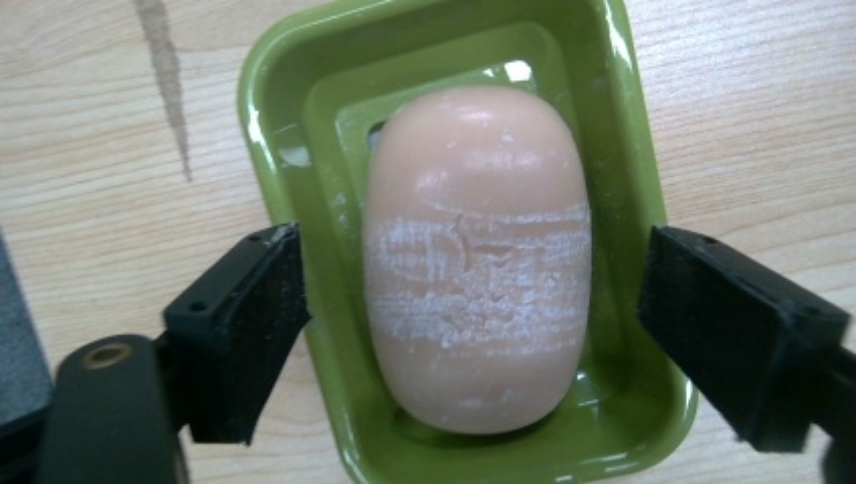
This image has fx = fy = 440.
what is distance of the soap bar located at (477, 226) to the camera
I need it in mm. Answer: The camera is 86 mm from the soap bar located at (477, 226).
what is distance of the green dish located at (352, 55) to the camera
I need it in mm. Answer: The camera is 113 mm from the green dish located at (352, 55).
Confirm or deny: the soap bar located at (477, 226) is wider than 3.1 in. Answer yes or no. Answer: No.
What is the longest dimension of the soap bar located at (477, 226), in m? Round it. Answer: About 0.08 m, I think.
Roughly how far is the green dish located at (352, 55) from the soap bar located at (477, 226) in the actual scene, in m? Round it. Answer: Just about 0.06 m.
